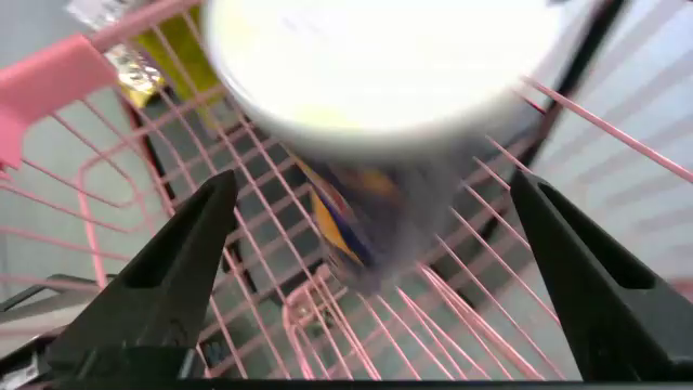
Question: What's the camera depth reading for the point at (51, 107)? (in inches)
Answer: 8.3

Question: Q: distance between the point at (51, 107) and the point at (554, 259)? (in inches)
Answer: 10.5

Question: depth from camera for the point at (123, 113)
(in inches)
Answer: 19.7

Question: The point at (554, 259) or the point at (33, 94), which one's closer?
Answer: point at (554, 259)

